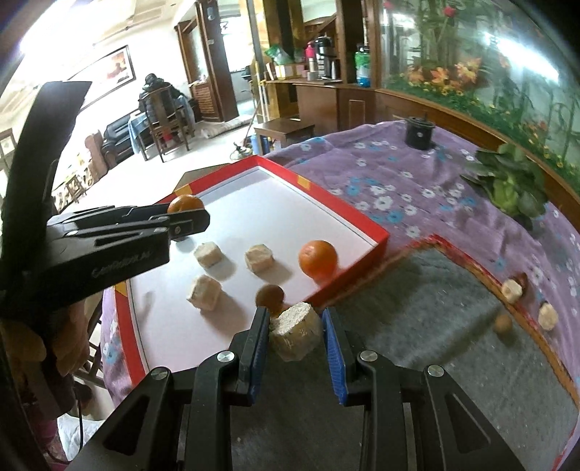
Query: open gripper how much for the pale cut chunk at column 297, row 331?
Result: About 1.1 in
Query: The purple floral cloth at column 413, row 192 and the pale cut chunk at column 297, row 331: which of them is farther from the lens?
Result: The purple floral cloth
